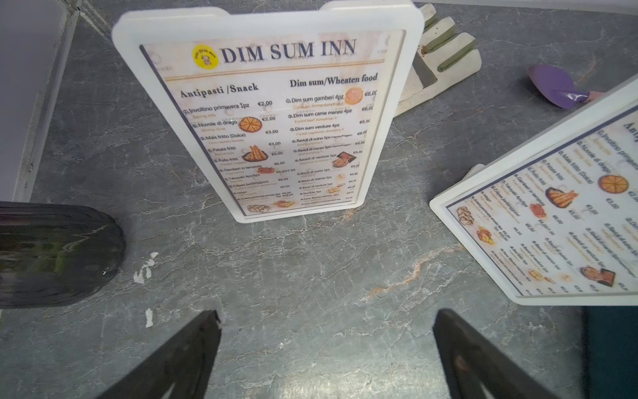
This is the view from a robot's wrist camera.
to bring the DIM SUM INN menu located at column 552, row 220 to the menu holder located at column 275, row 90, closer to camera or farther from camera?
Closer
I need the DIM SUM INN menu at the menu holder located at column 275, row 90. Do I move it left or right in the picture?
Left
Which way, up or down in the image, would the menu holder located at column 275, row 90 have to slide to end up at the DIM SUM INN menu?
Down
